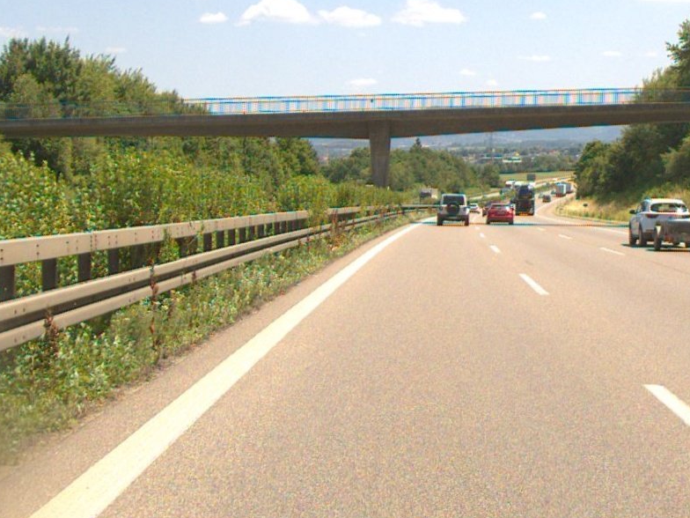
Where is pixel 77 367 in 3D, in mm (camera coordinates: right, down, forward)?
(-1960, 759, 10712)

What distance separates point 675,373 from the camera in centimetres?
1230

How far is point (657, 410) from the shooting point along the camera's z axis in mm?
10119

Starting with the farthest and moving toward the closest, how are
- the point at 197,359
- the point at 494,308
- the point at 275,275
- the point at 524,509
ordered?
the point at 275,275 → the point at 494,308 → the point at 197,359 → the point at 524,509

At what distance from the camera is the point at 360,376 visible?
12.1 meters

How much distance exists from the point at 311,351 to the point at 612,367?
2.91 meters

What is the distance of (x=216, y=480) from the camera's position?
302 inches

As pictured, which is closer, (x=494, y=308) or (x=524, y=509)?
(x=524, y=509)

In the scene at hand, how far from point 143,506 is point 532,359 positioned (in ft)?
22.5

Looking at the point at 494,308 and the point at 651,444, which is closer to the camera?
the point at 651,444

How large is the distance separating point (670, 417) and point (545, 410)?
880mm

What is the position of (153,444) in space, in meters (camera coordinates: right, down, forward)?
(-1.14, 1.06, 8.72)

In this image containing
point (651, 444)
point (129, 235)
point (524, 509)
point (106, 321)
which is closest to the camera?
point (524, 509)

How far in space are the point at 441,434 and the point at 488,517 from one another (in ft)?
7.58

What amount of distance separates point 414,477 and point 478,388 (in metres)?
3.53

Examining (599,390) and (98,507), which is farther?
(599,390)

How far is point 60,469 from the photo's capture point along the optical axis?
8006 mm

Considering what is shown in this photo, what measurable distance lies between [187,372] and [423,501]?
5327mm

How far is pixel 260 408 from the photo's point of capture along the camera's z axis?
10.1 meters

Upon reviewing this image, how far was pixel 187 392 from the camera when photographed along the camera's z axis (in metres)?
11.0

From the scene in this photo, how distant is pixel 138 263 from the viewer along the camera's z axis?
1693cm

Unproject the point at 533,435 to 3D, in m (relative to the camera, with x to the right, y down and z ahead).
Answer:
(1.21, 1.08, 9.12)

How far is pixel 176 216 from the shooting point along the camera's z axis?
62.1 ft
